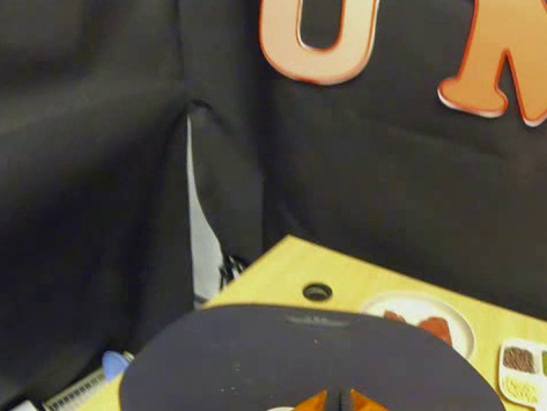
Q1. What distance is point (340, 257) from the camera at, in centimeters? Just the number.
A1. 78.1

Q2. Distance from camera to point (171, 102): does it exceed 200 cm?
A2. no

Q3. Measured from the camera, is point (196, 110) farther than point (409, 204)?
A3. yes

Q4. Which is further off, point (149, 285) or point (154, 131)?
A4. point (149, 285)

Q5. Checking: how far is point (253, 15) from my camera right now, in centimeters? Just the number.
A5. 76.1

